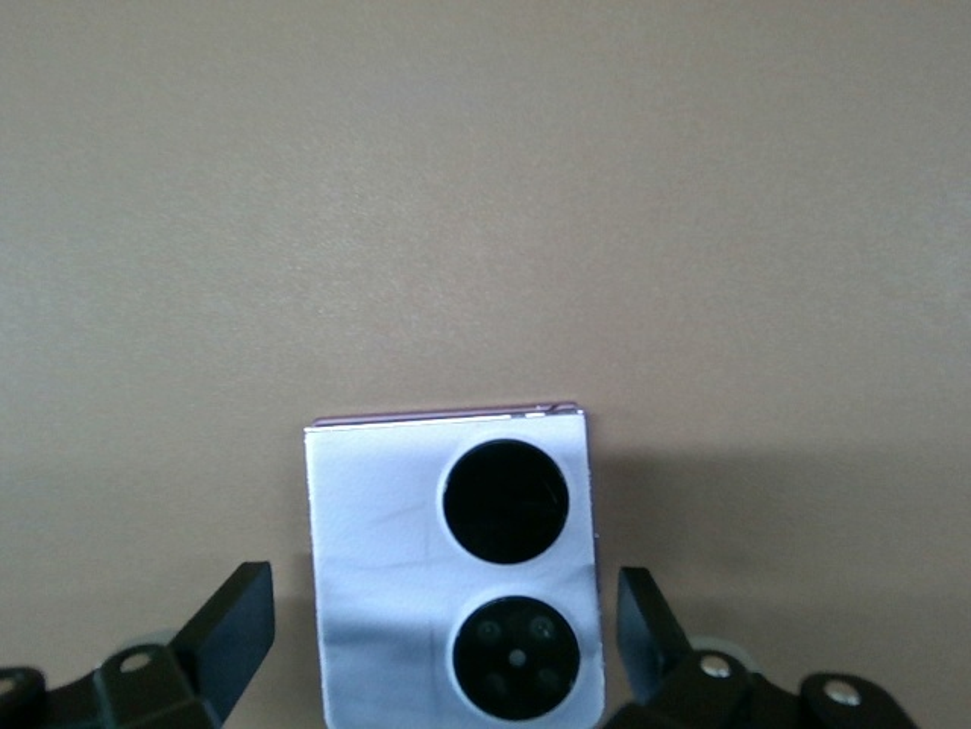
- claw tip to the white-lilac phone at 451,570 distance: 2 cm
